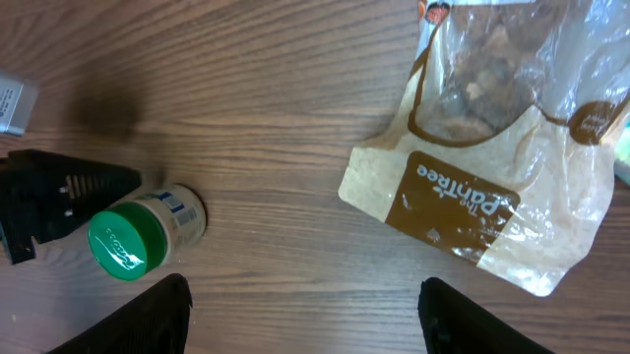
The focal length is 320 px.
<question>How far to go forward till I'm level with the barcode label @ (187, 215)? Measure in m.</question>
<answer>0.192 metres</answer>
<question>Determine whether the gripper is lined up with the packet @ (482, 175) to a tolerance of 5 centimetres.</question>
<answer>no</answer>
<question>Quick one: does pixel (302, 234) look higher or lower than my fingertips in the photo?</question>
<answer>higher</answer>
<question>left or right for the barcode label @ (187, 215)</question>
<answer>left</answer>
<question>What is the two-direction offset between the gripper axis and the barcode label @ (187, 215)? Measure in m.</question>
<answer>left by 0.122 metres and down by 0.093 metres</answer>
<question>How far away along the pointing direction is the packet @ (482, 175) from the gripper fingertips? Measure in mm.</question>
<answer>105 millimetres</answer>
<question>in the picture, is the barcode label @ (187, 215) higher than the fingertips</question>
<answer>yes</answer>
